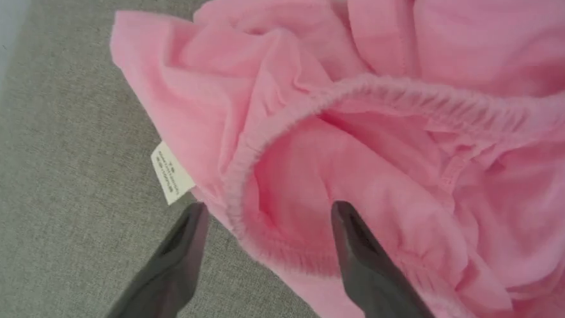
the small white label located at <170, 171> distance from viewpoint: 16.9cm
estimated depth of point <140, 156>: 17.9cm
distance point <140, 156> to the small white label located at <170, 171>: 2.6cm
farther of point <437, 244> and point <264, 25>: point <264, 25>
